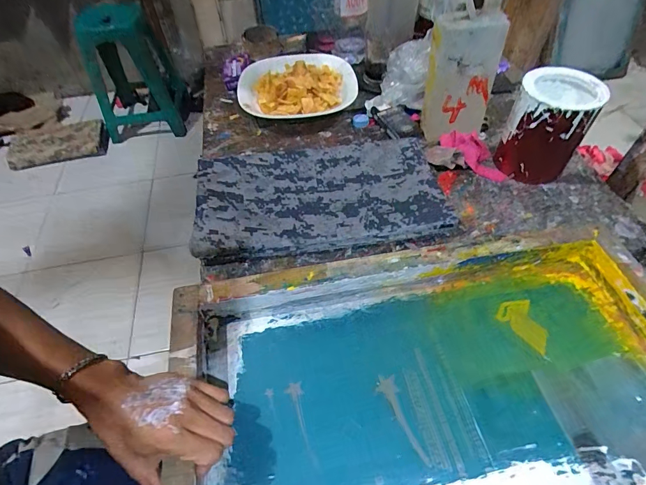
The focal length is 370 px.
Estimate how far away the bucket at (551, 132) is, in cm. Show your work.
Edge pixels: (579, 70), (511, 178)
Physical size ≈ 19.8 cm
Apparent size = √((579 - 511)² + (178 - 70)²) = 128 px
Distance from the camera = focal length · physical size / apparent size = 370 · 19.8 / 128 = 57.2 cm
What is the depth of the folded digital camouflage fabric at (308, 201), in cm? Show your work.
Edge pixels: (190, 241), (453, 209)
Physical size ≈ 41.2 cm
Apparent size = √((453 - 190)² + (241 - 209)²) = 265 px
Distance from the camera = focal length · physical size / apparent size = 370 · 41.2 / 265 = 57.5 cm
